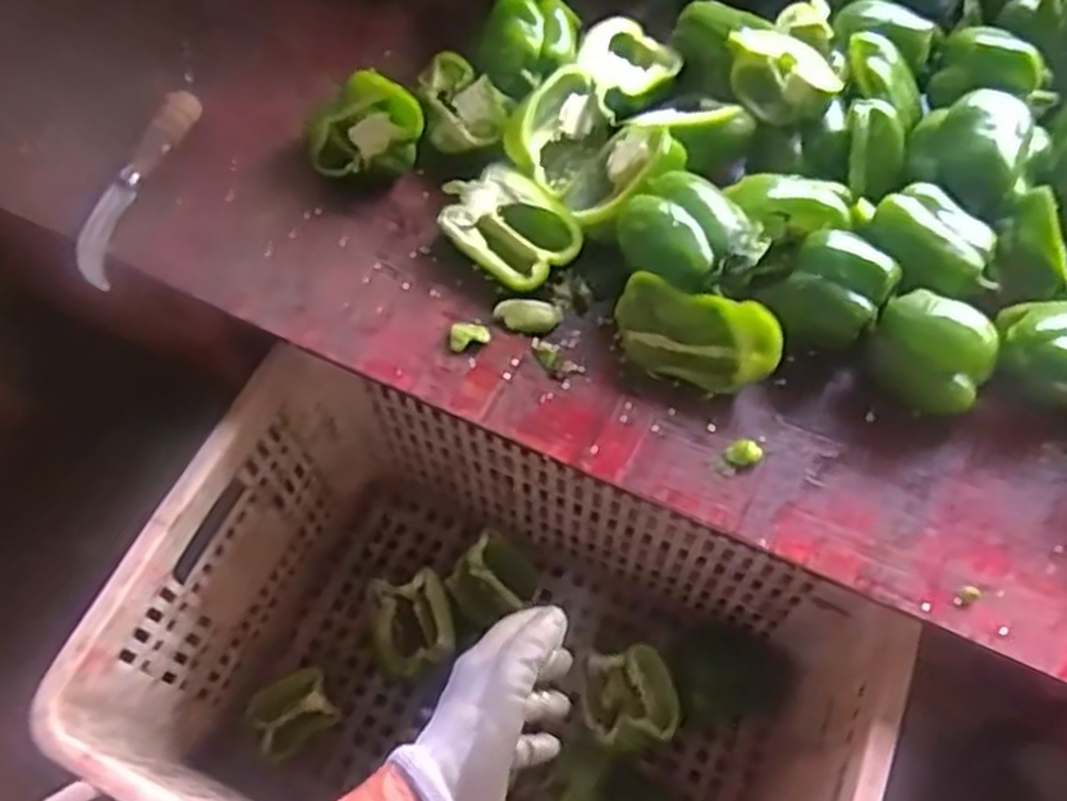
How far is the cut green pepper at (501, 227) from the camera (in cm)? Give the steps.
Endpoints: (453, 181), (558, 267)
True span ≈ 10.6 cm
Apparent span = √((558 − 453)² + (267 − 181)²) = 136 px
Focal length ≈ 870 px
Depth = focal length × true span / apparent span = 870 × 10.6 / 136 = 67.8 cm
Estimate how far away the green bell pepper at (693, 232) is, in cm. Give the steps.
Endpoints: (631, 198), (735, 289)
True span ≈ 9.9 cm
Apparent span = √((735 − 631)² + (289 − 198)²) = 138 px
Depth = focal length × true span / apparent span = 870 × 9.9 / 138 = 62.4 cm
